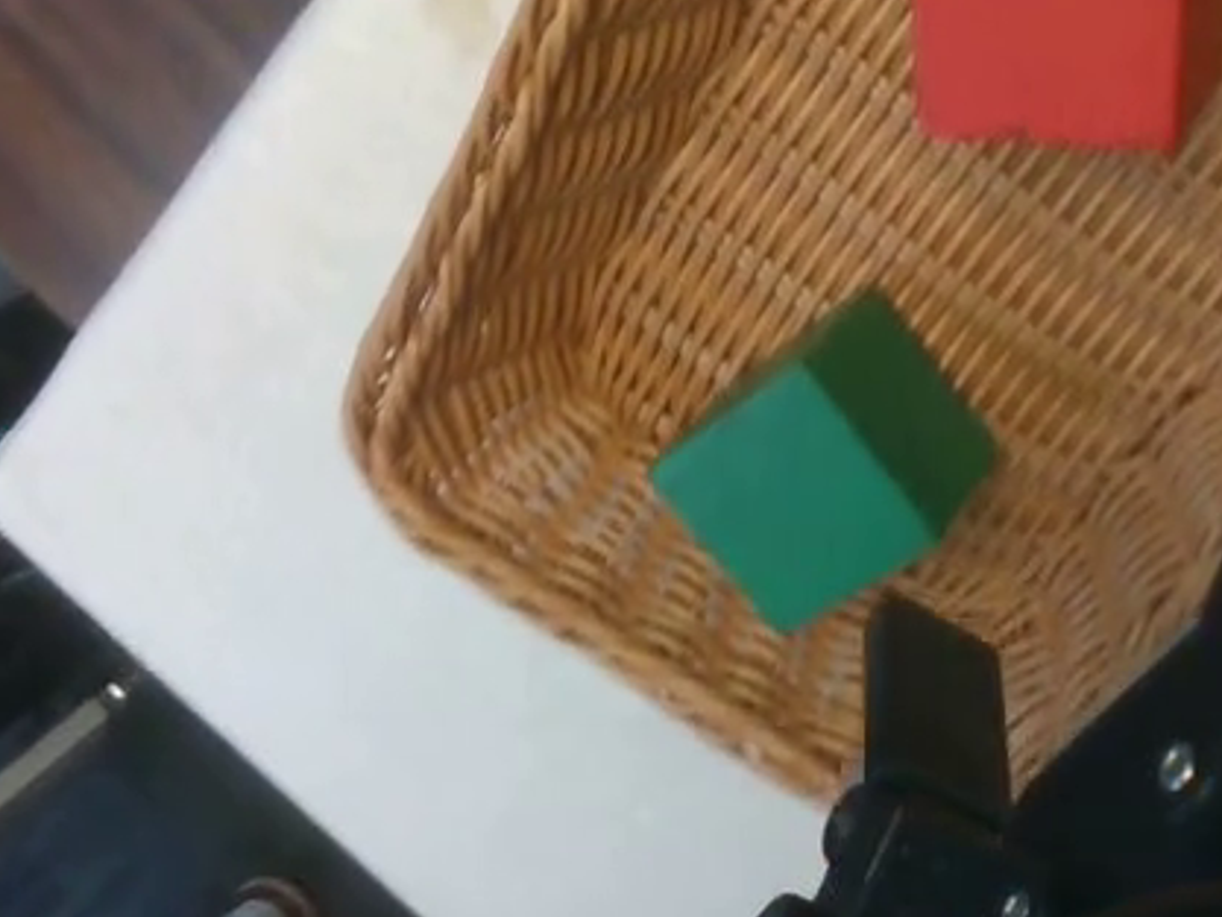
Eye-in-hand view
In this shot, the vertical image direction of the green block at column 836, row 464 with respect to the basket at column 695, row 162 is down.
In order to be centred horizontally, the green block at column 836, row 464 would have to be shifted to the left.
